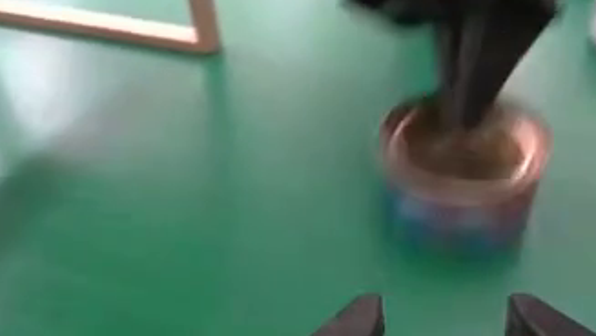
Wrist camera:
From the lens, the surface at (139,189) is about 35.4 cm away.
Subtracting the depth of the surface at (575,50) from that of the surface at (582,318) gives -18.7 cm.
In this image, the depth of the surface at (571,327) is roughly 8.1 cm.
